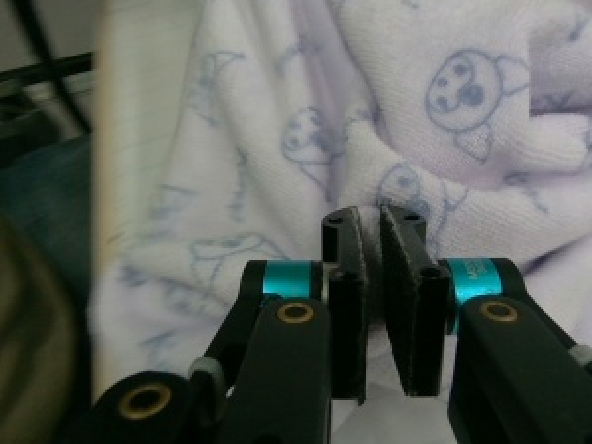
The point at (256, 395) sits 55mm from the camera.
Measured point to point, the point at (440, 429) and the point at (0, 294) are 270mm apart.
The estimated depth of the point at (169, 349) from the camera is 163mm.
